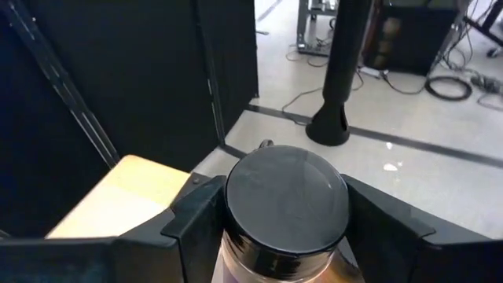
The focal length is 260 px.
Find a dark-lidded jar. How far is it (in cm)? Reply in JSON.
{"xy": [286, 199], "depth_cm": 8.8}
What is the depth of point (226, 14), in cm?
113.6
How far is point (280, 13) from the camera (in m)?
3.011
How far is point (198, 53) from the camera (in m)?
1.061
